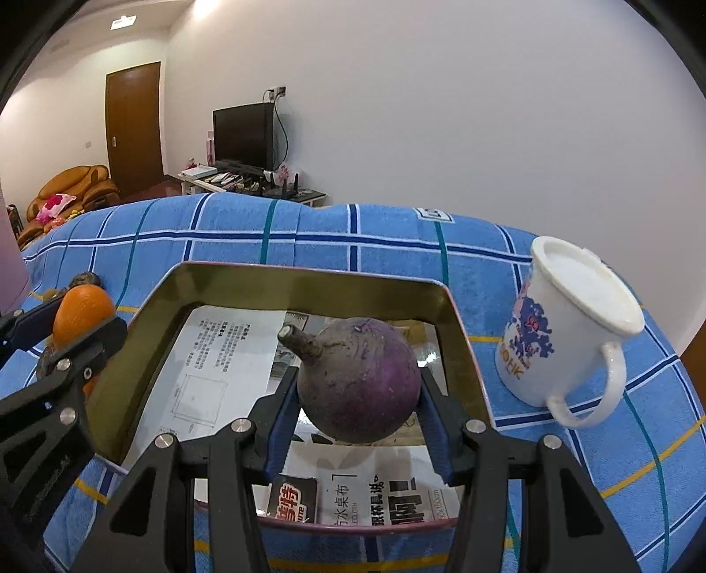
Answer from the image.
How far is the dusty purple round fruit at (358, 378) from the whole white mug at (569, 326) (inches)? 4.8in.
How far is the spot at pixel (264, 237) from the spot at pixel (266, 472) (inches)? 7.8in.
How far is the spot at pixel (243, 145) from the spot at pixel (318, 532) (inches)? 76.9in.
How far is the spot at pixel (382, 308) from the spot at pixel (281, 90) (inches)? 69.2in.
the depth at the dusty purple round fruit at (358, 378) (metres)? 0.086m.
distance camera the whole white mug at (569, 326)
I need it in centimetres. 11.6cm.
